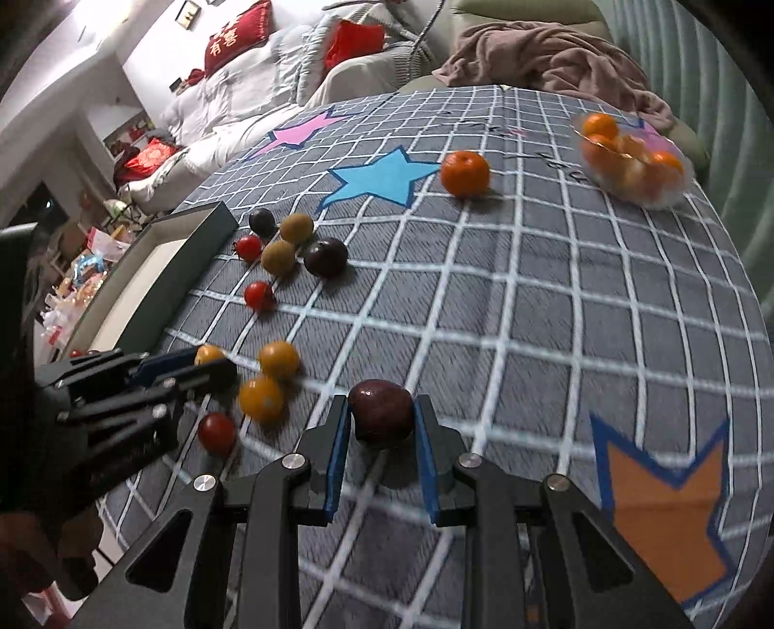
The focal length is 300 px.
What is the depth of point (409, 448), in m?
0.121
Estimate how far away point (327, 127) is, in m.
0.412
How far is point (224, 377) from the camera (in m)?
0.158
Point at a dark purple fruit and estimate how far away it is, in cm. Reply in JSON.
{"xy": [380, 411], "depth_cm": 10.4}
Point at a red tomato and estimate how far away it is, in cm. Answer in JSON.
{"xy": [217, 433], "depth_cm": 13.2}
